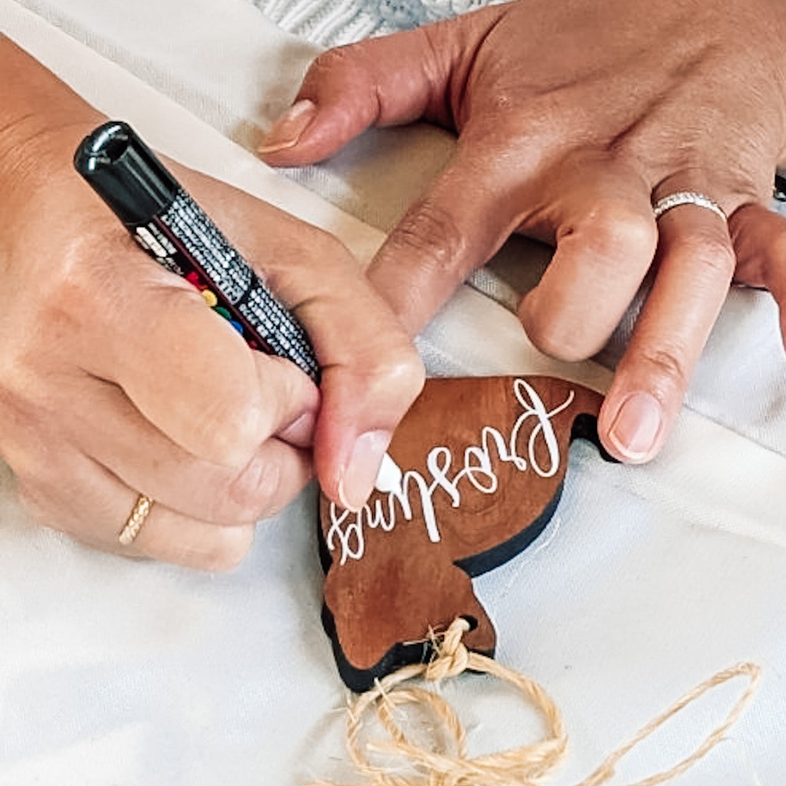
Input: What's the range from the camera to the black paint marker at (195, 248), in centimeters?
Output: ~44 cm.
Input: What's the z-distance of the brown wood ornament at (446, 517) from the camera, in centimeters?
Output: ~51 cm.
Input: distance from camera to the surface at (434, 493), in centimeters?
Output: ~51 cm.
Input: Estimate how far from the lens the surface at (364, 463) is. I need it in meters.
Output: ~0.48 m.
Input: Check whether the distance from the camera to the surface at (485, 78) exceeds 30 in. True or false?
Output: False.
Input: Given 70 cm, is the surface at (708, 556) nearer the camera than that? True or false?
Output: True.
